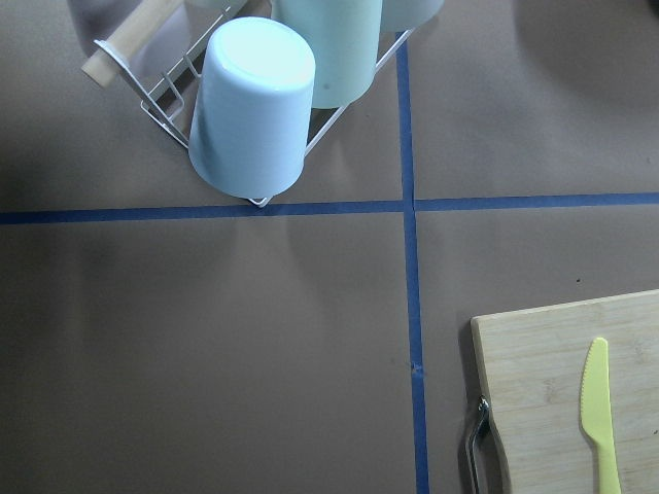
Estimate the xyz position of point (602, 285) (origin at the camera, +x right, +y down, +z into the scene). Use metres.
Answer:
(0.220, 0.029, 0.385)

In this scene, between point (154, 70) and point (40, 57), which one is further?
point (40, 57)

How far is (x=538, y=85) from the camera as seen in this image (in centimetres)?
40.2

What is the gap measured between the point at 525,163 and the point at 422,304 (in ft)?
0.47

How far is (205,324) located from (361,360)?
0.416ft

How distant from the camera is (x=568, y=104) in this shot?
0.40 meters

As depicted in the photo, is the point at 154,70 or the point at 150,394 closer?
the point at 154,70

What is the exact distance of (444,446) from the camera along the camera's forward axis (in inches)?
14.61

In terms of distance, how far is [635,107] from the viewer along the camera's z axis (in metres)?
0.40

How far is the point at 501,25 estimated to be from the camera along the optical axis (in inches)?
16.00

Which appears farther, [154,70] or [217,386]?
[217,386]

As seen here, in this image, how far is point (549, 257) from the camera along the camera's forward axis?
387 millimetres

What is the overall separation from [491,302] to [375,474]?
0.533 ft

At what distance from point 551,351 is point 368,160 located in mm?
207

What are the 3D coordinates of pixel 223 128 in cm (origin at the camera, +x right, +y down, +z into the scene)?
(-5.6, -6.5, 25.5)

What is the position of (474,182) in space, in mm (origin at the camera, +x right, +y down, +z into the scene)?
(118, -55, 393)

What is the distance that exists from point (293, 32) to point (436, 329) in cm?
24.2

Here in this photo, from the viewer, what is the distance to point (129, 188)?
389 millimetres

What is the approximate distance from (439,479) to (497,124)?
0.29 m

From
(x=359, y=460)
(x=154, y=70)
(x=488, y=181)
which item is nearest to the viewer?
(x=154, y=70)

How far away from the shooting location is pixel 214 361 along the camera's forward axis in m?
0.38

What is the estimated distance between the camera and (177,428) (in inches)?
14.54

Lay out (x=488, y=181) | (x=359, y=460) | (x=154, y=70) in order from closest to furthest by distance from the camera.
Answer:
(x=154, y=70) < (x=359, y=460) < (x=488, y=181)
